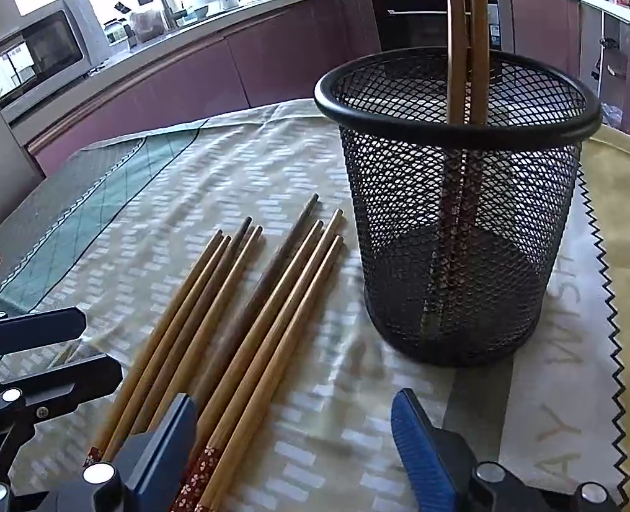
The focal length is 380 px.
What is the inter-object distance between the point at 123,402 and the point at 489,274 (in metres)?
0.163

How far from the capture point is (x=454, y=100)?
12.8 cm

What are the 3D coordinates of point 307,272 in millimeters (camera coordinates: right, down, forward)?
(-4, 8, 191)

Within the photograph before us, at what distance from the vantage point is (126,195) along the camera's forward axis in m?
0.321

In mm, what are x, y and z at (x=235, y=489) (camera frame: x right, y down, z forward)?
(-29, 86, 120)

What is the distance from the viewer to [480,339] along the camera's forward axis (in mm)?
131

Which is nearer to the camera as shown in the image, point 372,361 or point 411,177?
point 411,177

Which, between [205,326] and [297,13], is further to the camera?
[297,13]

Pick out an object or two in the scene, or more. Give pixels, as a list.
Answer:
- black mesh cup (456,224)

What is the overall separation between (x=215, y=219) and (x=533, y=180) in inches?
8.20

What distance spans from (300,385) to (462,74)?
5.49 inches

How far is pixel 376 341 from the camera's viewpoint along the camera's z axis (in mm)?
158

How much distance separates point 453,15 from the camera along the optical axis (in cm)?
12.4

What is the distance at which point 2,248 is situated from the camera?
335 mm

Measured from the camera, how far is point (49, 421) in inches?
6.05

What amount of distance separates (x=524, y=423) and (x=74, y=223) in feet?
1.238

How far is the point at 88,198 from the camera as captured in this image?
34.8 cm

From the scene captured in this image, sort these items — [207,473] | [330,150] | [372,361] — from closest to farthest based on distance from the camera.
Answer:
1. [207,473]
2. [372,361]
3. [330,150]
